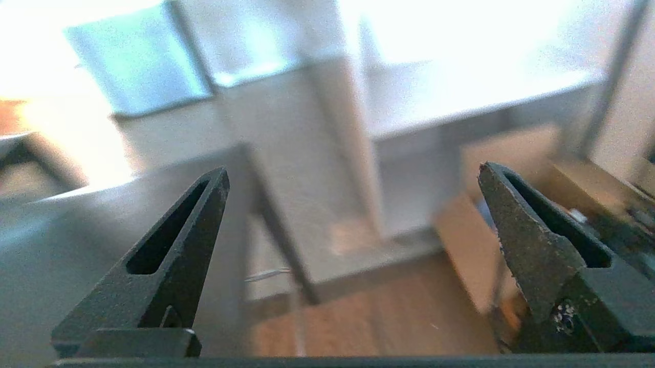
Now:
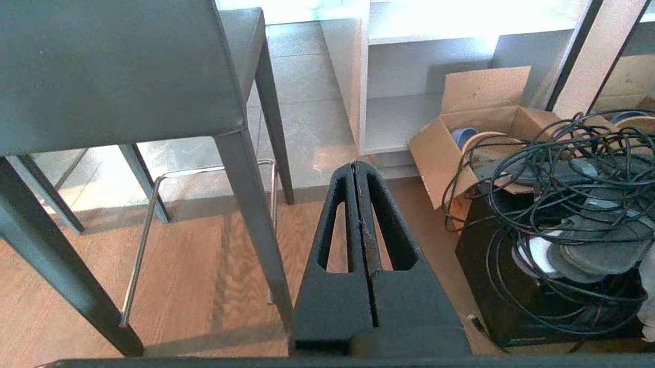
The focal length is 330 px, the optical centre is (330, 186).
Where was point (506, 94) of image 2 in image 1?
[535, 155]
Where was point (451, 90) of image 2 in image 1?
[469, 163]
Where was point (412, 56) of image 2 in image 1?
hidden
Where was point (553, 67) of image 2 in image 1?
[585, 119]
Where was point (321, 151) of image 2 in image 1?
[337, 228]
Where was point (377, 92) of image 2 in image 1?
[386, 155]
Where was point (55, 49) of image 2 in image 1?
out of view
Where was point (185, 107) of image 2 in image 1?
out of view
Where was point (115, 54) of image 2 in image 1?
out of view
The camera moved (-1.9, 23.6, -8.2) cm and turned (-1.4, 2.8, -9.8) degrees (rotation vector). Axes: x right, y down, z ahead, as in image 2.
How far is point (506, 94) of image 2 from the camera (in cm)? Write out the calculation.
Match in image 1: (535, 155)
Lens distortion: small
With the camera's turn undone = (535, 155) rotated by (1.4, -2.8, 9.8) degrees = (516, 181)
Parallax in y = 181 − 94 = 87 px
Pixels from centre = 181 − 186 = -5 px
Depth = (focal length × move down − pixels from centre × move ahead) / parallax = (330 × 23.6 − (-5) × (-8.2)) / 87 = (7788 − 41) / 87 = 7747 / 87 = 89.0 cm
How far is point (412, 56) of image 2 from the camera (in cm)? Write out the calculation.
Match in image 1: hidden, so can't triangulate
Depth ≈ 109.9 cm
